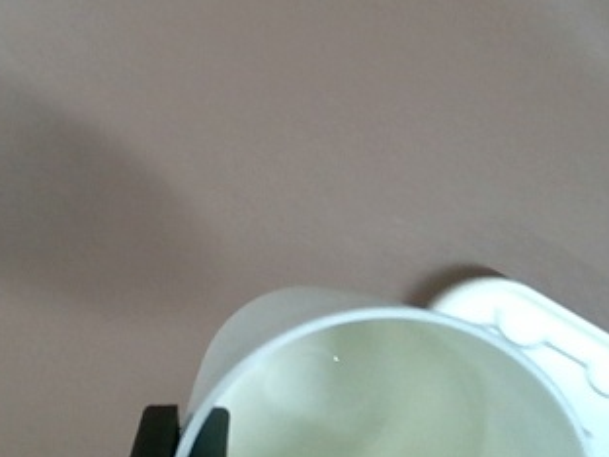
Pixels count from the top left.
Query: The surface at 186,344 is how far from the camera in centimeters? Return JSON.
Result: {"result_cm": 32.1}
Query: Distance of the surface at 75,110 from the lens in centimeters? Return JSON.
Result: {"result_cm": 30.1}
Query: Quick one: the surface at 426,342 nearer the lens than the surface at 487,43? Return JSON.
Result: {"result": true}
